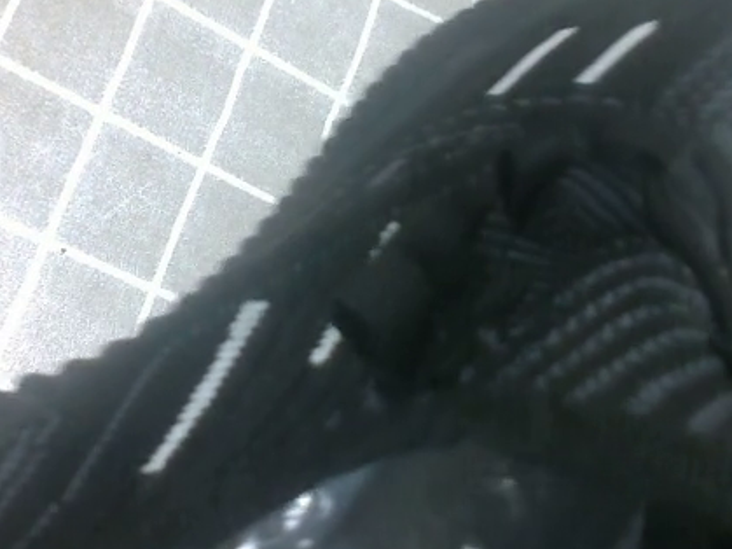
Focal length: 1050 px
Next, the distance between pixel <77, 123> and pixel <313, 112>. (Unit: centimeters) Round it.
9 cm.
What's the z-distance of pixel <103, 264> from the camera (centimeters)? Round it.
35 cm.
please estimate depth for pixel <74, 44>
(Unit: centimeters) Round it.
35 cm.
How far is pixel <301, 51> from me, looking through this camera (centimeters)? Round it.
39 cm.
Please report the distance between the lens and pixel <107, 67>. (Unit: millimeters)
357 mm.
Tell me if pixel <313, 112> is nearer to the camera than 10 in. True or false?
False.
